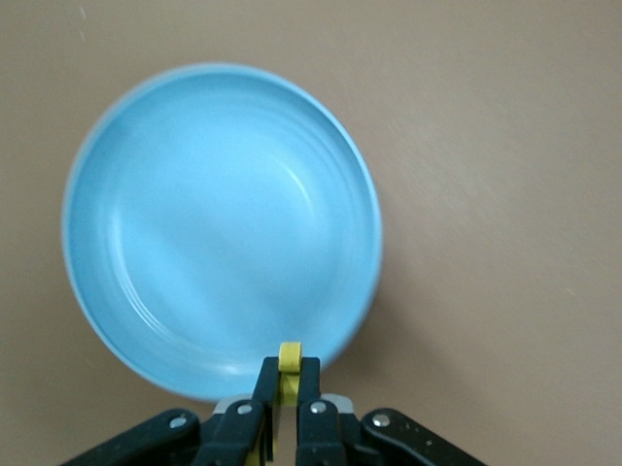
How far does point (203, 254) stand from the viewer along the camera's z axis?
0.796 ft

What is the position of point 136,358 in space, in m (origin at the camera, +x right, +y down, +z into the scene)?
(-0.111, 0.076, 0.235)

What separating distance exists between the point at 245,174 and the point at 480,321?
6.63 inches

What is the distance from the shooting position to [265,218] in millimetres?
235

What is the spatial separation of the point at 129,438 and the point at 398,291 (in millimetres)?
165

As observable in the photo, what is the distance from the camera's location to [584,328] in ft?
0.702

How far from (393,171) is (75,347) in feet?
0.830

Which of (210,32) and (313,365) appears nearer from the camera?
(313,365)

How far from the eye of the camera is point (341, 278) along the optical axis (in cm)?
22.5

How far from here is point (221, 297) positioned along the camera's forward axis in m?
0.243

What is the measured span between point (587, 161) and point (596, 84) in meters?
0.042

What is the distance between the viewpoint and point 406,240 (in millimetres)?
227

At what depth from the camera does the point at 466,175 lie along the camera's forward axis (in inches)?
8.64

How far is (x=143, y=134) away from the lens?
0.235 meters

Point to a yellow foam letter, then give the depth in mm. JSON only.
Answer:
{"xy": [289, 358], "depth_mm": 151}

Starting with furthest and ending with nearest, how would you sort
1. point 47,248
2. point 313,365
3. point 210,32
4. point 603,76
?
point 47,248 → point 210,32 → point 603,76 → point 313,365

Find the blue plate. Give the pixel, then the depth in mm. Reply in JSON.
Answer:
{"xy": [222, 228], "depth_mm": 240}

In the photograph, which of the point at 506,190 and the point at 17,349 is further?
the point at 17,349

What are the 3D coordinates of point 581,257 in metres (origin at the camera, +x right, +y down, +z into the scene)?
(0.152, 0.012, 0.212)
